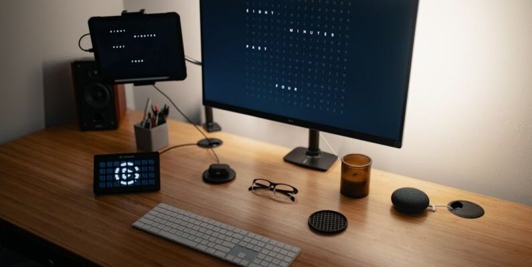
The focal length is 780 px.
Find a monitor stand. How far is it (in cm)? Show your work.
Position in the image: (311, 155)
Opposite edges: (286, 154), (337, 157)
Size in the image = √((337 − 286)² + (157 − 154)²) = 51 px
Actual size ≈ 13.1 cm
Distance from the camera = focal length × actual size ÷ size in the image = 780 × 13.1 ÷ 51 = 200.4 cm
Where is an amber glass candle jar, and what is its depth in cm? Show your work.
Position in the image: (355, 175)
Opposite edges: (353, 197), (357, 154)
Size in the image = √((357 − 353)² + (197 − 154)²) = 43 px
Actual size ≈ 10.0 cm
Distance from the camera = focal length × actual size ÷ size in the image = 780 × 10.0 ÷ 43 = 181.4 cm
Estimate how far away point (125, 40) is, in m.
1.984
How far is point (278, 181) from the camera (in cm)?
189.4
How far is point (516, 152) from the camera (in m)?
1.842
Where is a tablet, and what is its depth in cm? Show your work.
Position in the image: (138, 47)
Opposite edges: (92, 41), (184, 53)
Size in the image = √((184 − 92)² + (53 − 41)²) = 93 px
Actual size ≈ 24.0 cm
Distance from the camera = focal length × actual size ÷ size in the image = 780 × 24.0 ÷ 93 = 201.3 cm
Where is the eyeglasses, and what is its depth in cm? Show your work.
Position in the image: (274, 187)
Opposite edges: (251, 184), (296, 193)
Size in the image = √((296 − 251)² + (193 − 184)²) = 46 px
Actual size ≈ 10.9 cm
Distance from the camera = focal length × actual size ÷ size in the image = 780 × 10.9 ÷ 46 = 184.8 cm
